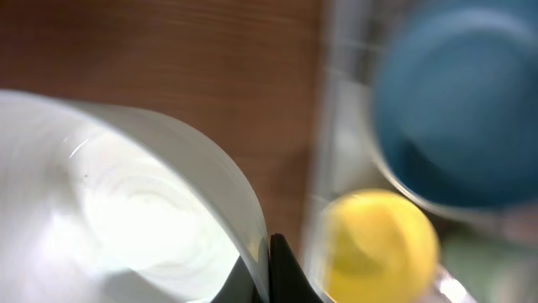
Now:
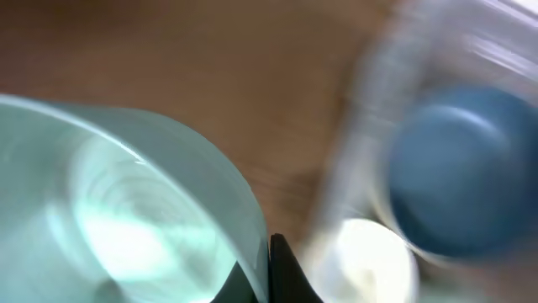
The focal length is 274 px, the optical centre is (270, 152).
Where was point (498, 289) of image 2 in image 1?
out of view
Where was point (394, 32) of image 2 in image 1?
out of view
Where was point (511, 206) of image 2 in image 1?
out of view
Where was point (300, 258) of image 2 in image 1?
[298, 241]
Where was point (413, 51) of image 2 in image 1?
out of view
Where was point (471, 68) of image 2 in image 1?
out of view
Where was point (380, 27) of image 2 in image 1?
out of view
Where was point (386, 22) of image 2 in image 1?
out of view
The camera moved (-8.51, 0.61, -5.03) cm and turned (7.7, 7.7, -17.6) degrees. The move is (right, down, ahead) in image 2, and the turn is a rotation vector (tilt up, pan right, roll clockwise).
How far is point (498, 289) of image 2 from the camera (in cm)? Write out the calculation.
In image 1: out of view, so can't triangulate
Estimated depth ≈ 38.5 cm
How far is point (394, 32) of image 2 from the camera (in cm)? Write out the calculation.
In image 1: out of view, so can't triangulate
Estimated depth ≈ 38.1 cm
